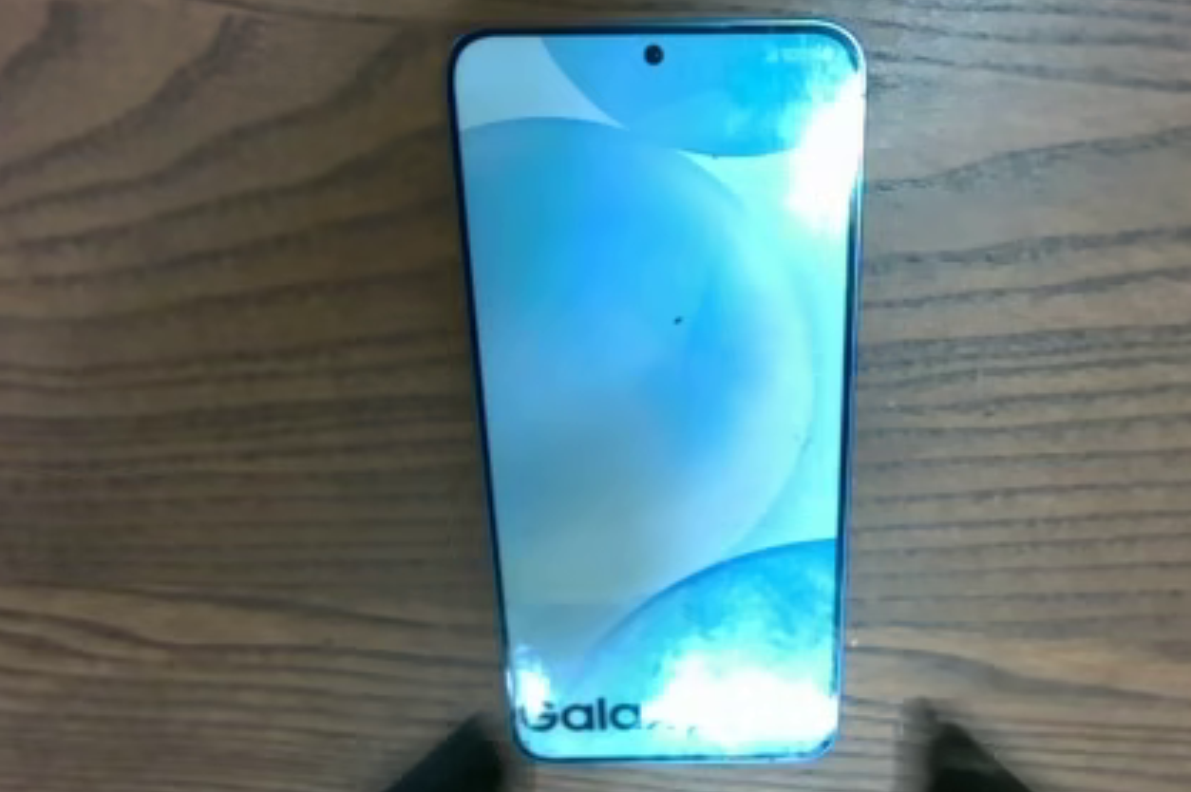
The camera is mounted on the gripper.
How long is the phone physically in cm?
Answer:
Looks like 15.5cm.
